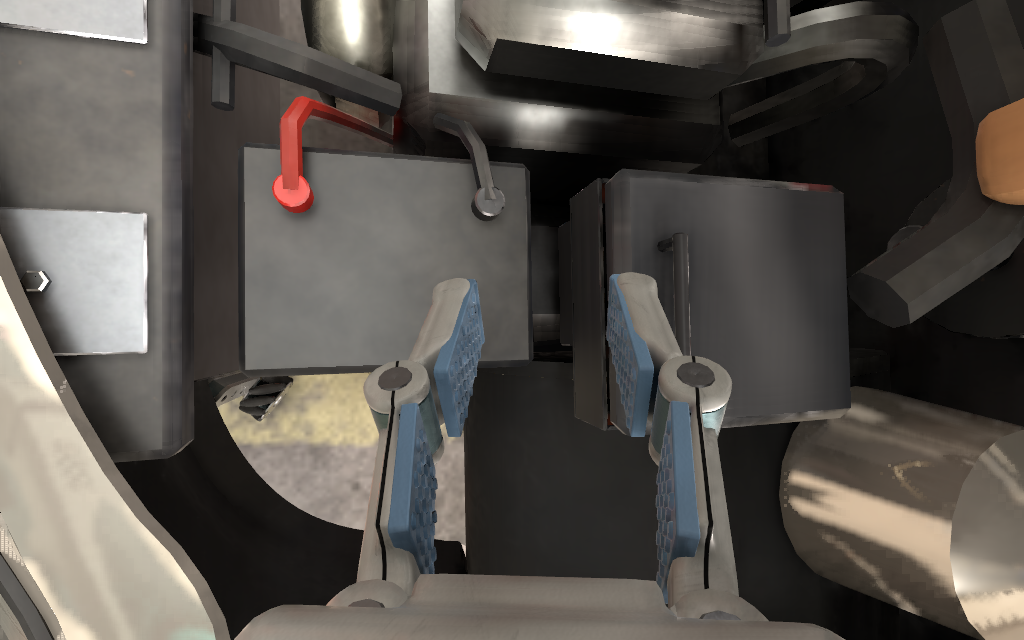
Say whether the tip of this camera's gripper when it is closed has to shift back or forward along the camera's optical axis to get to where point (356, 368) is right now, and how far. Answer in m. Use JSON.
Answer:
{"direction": "forward", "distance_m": 0.204}

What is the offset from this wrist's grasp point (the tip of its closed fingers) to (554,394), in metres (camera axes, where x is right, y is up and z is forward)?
(0.043, -0.087, 0.421)

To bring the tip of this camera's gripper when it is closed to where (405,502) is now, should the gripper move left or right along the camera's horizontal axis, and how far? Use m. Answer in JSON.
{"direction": "left", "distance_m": 0.028}

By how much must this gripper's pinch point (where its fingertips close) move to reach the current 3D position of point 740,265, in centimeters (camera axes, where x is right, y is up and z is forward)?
(16.9, 4.7, 21.7)

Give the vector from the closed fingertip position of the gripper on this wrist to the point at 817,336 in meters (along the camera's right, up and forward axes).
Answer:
(0.240, -0.009, 0.235)

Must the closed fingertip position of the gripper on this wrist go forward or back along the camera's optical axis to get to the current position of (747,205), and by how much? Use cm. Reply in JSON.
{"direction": "forward", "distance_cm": 22.1}

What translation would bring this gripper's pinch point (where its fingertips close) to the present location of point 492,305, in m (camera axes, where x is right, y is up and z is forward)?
(-0.025, 0.016, 0.229)

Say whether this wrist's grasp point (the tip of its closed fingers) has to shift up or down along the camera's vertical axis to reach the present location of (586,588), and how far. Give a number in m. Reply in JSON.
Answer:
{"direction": "down", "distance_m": 0.030}

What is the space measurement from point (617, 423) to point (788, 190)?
235 mm

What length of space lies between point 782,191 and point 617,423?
0.756ft

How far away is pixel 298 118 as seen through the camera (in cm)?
31.2

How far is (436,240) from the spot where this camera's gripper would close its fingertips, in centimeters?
23.9

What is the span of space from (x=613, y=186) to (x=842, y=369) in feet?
0.81

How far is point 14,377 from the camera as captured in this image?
24.5cm

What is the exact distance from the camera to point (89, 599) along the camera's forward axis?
0.801 feet

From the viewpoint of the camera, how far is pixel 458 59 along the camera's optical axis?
404mm

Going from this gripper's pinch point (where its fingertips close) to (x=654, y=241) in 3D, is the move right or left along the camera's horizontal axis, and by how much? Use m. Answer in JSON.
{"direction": "right", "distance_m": 0.096}

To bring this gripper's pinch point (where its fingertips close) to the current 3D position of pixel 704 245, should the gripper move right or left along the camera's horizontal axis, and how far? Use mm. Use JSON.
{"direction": "right", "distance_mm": 137}

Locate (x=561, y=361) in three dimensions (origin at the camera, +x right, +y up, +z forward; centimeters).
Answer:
(6.2, -5.2, 56.7)

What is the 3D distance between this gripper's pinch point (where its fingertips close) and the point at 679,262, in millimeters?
208
